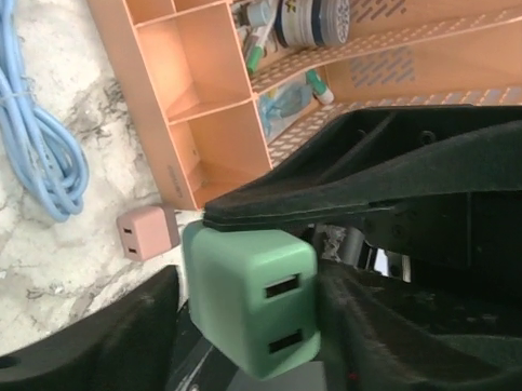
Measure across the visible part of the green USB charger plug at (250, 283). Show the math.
Real size ≈ 4.4 cm
Opposite edges: (248, 231), (255, 378)
Size in the image = sqrt((255 - 248)^2 + (378 - 231)^2) = 147 px
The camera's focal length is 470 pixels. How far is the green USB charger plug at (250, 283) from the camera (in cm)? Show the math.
Distance from the camera = focal length * real size / size in the image = 470 * 4.4 / 147 = 14.1 cm
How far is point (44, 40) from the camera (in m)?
0.348
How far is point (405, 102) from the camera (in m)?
0.591
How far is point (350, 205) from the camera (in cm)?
14.4
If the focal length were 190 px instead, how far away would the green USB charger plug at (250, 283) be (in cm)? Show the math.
Distance from the camera = focal length * real size / size in the image = 190 * 4.4 / 147 = 5.7 cm
